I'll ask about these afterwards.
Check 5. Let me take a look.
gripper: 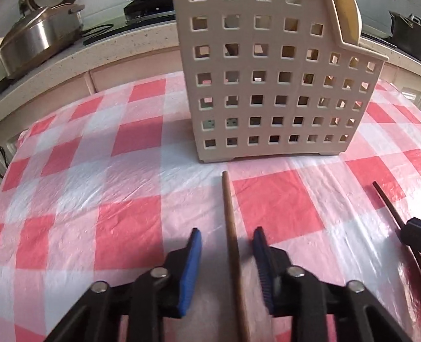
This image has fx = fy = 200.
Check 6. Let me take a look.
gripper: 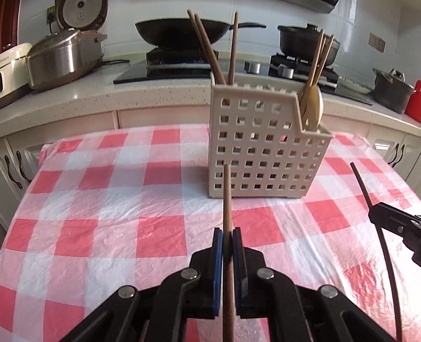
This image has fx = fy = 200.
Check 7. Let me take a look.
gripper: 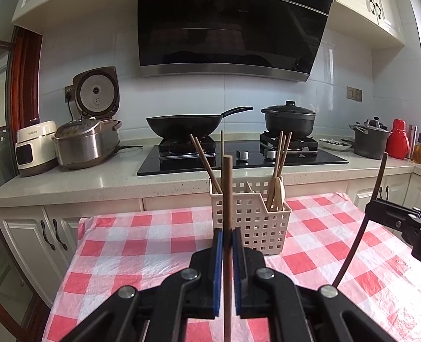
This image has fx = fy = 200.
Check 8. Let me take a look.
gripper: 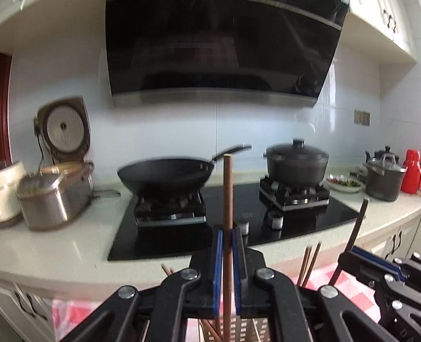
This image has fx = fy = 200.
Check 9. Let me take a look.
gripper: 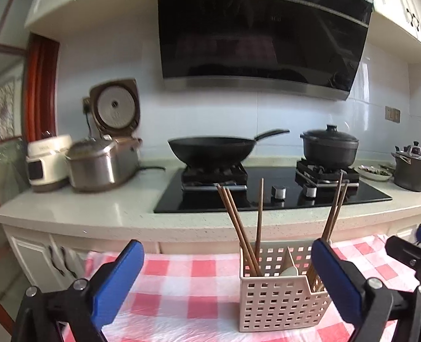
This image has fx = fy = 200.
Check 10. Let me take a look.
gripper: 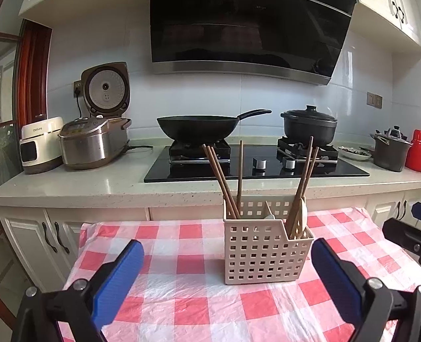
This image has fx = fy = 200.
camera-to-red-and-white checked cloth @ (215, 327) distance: 245 millimeters.
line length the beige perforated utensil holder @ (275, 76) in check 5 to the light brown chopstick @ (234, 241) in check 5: 109 millimeters.
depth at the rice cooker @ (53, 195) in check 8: 497 millimeters.
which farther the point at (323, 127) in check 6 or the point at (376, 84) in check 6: The point at (376, 84) in check 6.
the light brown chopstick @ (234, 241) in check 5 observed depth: 125 millimeters.
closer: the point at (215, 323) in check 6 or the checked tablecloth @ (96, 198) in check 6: The point at (215, 323) in check 6.
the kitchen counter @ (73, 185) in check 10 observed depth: 552 millimeters.
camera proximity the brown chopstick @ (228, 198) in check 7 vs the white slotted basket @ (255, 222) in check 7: The brown chopstick.
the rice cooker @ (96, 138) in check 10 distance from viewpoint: 659 millimeters.
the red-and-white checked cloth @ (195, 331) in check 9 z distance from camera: 269 millimeters.
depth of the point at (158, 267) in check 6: 188 millimeters.
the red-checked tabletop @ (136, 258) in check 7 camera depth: 386 millimeters.
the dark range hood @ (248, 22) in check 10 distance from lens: 696 millimeters.
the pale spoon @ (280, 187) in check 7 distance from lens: 377 millimeters.
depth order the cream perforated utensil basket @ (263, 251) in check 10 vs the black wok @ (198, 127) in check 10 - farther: The black wok.
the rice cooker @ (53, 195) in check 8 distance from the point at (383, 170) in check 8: 1223 millimeters.
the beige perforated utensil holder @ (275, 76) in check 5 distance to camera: 115 millimeters.
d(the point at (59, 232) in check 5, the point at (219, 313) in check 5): 149 millimeters.
